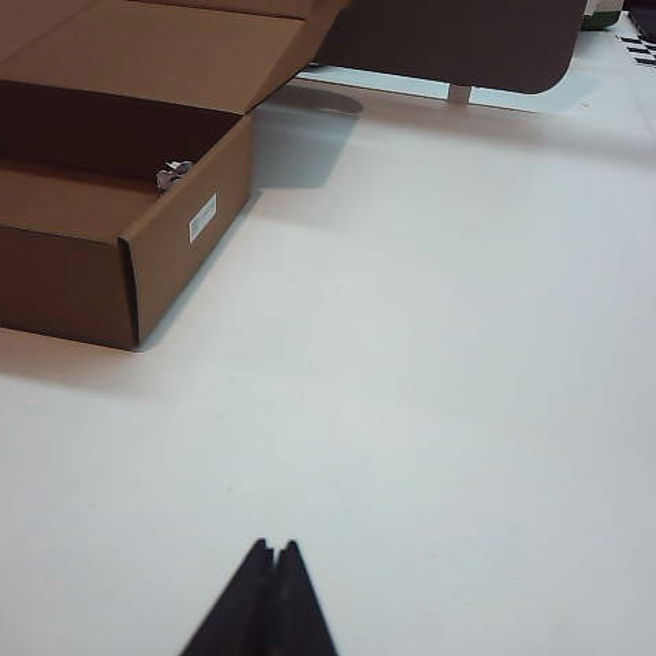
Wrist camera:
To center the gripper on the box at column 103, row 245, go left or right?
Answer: Left, I think.
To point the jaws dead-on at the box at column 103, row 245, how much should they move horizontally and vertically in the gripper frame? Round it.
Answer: Shift 10 centimetres to the left and 3 centimetres down.
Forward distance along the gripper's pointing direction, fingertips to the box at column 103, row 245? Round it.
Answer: Still 19 centimetres.
